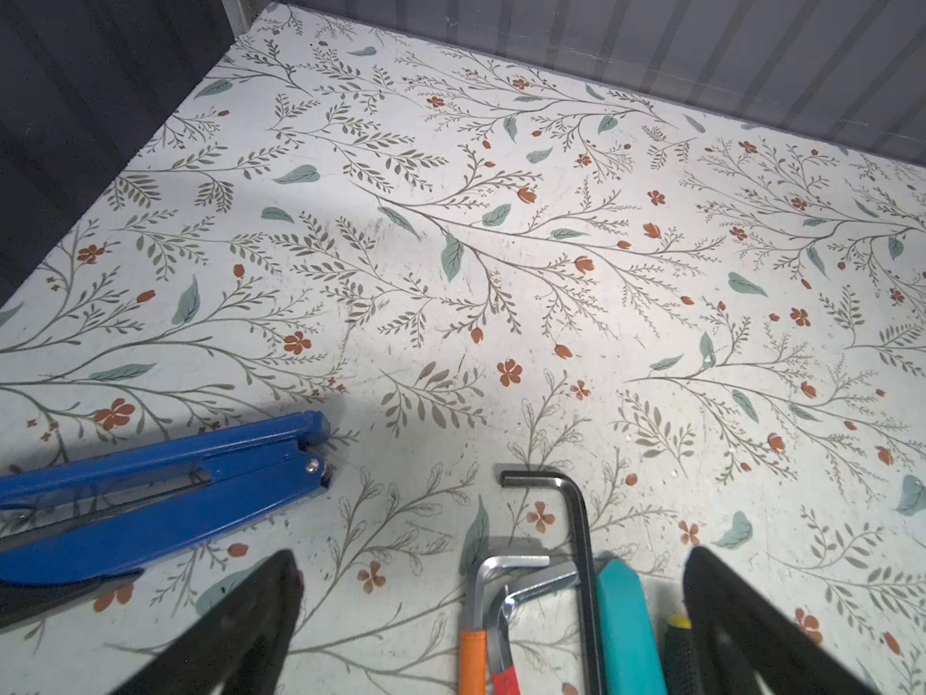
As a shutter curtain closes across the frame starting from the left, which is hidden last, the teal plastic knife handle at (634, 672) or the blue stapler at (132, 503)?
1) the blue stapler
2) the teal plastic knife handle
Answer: 2)
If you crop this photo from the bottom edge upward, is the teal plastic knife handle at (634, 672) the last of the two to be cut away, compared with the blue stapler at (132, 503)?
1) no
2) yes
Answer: 1)
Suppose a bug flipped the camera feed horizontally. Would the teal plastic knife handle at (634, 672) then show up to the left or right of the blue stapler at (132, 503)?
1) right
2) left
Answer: 2)
